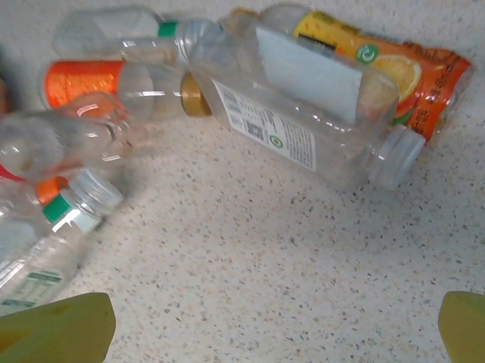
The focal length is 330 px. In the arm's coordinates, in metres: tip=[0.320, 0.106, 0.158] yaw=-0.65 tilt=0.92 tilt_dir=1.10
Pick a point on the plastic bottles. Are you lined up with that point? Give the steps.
Plastic bottles: at (286, 124)
Where the gripper would land if it went straight down: (323, 326)
Offset right in the picture ~ -0.009 m
Offset up in the picture ~ 0.120 m
Picture right, in the arm's axes = (cos(yaw), sin(yaw)) = (cos(-0.65), sin(-0.65)) = (0.796, -0.605)
Picture up, in the arm's axes = (-sin(yaw), cos(yaw)) = (0.605, 0.796)
Move = offset right * picture right + offset up * picture up = -0.009 * (0.796, -0.605) + 0.120 * (0.605, 0.796) = (0.065, 0.101) m
Target = tip + move = (0.320, 0.106) + (0.065, 0.101) = (0.385, 0.207) m
Distance to move = sqrt(0.065**2 + 0.101**2) = 0.120 m
Lined up (within 0.02 m)? 0.120 >= 0.02, so no
